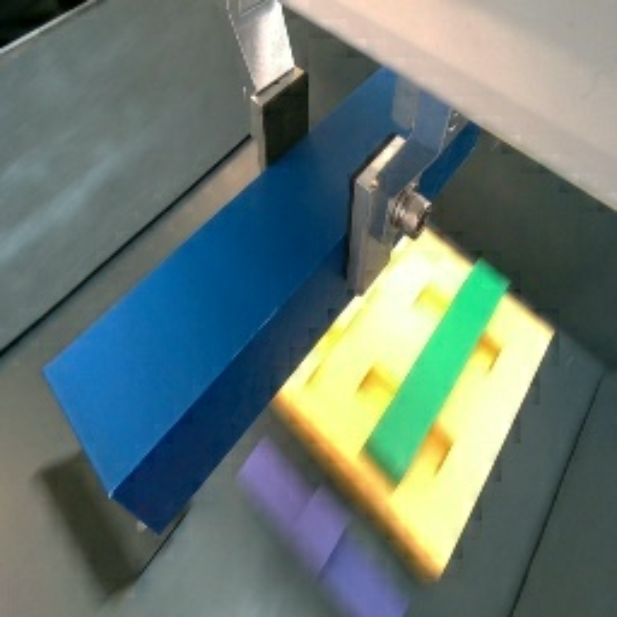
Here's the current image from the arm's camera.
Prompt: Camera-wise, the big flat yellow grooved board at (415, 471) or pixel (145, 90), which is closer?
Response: big flat yellow grooved board at (415, 471)

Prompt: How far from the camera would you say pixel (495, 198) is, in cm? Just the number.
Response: 42.9

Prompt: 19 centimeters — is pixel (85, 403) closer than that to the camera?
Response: yes

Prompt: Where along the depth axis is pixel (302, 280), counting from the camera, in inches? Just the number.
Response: 4.9

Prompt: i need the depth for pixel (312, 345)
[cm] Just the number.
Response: 14.9

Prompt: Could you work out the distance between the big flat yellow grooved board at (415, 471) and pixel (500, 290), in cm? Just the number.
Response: 17.0

